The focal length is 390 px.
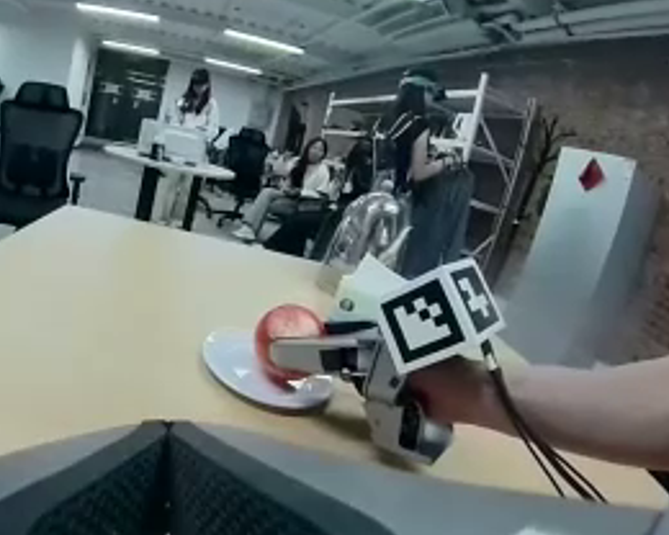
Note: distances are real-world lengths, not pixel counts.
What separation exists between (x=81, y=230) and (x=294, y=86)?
5.043 m

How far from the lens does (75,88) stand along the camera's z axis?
3.856 metres

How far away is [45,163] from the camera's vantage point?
1.689m

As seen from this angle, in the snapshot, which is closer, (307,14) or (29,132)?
(29,132)

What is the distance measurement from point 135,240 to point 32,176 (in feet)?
5.456

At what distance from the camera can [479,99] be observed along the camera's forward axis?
10.256 feet

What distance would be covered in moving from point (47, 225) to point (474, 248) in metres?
3.690

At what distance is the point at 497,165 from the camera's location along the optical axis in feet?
12.046

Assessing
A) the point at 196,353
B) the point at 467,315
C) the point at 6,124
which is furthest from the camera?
the point at 6,124

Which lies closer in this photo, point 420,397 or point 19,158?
point 420,397

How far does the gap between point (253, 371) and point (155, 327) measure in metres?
0.132

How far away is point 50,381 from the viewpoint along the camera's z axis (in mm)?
272

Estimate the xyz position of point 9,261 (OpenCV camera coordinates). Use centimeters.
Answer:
(-44.6, -0.3, 41.3)

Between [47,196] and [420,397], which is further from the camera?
[47,196]

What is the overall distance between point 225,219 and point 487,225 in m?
2.742

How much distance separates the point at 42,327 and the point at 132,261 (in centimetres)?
27.4

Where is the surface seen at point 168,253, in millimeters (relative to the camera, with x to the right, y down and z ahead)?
(-307, -25, 690)

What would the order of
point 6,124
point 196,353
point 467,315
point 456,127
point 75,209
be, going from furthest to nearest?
point 456,127, point 6,124, point 75,209, point 196,353, point 467,315

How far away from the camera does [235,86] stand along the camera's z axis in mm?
4782

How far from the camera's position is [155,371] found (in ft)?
1.181

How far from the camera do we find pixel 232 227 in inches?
166.27

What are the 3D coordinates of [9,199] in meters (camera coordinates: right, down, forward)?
(-1.635, -0.354, 1.496)

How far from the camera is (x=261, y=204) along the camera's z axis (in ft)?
11.741
